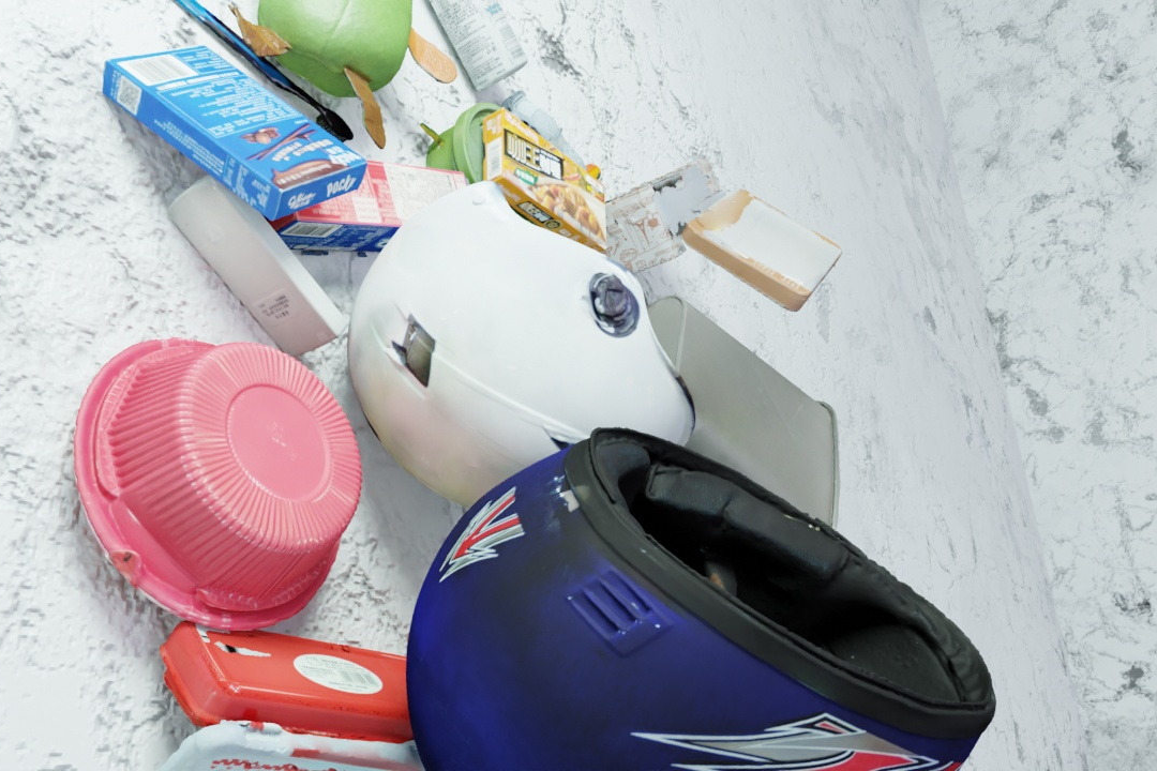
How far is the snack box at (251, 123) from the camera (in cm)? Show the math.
Opposite edges: (133, 56), (327, 200)
Physical size ~ 15.7 cm
Apparent size = sqrt((327 - 133)**2 + (200 - 56)**2) = 242 px
Focal length ~ 980 px
Distance from the camera = focal length * physical size / apparent size = 980 * 15.7 / 242 = 63.6 cm
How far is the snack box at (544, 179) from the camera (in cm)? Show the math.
Opposite edges: (482, 141), (606, 225)
Physical size ~ 13.6 cm
Apparent size = sqrt((606 - 482)**2 + (225 - 141)**2) = 150 px
Distance from the camera = focal length * physical size / apparent size = 980 * 13.6 / 150 = 88.9 cm
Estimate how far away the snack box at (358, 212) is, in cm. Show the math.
Opposite edges: (272, 225), (468, 182)
Physical size ~ 15.5 cm
Apparent size = sqrt((468 - 272)**2 + (225 - 182)**2) = 201 px
Distance from the camera = focal length * physical size / apparent size = 980 * 15.5 / 201 = 75.6 cm
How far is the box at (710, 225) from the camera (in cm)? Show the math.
Opposite edges: (618, 196), (800, 309)
Physical size ~ 21.8 cm
Apparent size = sqrt((800 - 618)**2 + (309 - 196)**2) = 214 px
Distance from the camera = focal length * physical size / apparent size = 980 * 21.8 / 214 = 99.8 cm
